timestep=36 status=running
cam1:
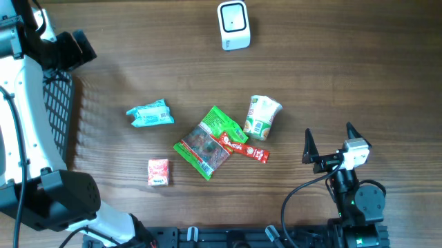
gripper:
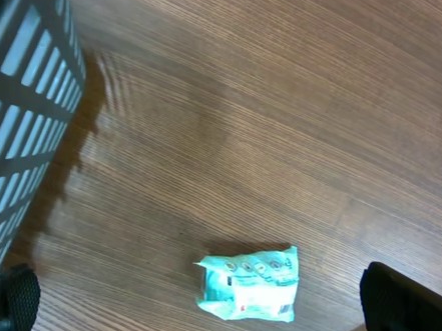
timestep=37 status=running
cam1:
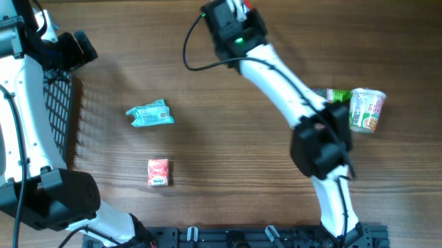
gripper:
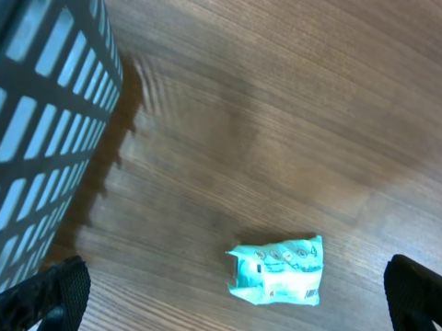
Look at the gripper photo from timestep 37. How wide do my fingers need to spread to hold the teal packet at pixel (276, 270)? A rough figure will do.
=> Roughly 6 centimetres
